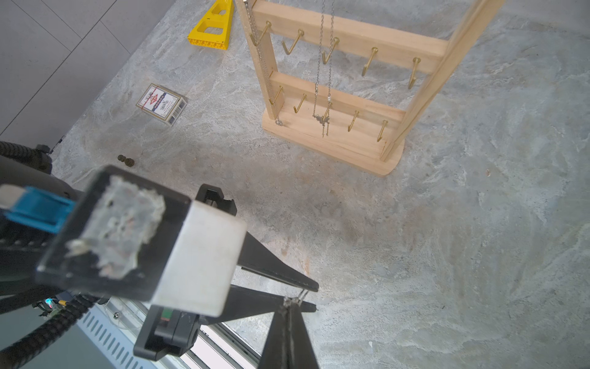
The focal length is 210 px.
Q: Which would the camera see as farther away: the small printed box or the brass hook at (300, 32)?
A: The small printed box
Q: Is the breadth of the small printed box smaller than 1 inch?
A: No
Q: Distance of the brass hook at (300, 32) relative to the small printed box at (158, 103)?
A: 14.2 inches
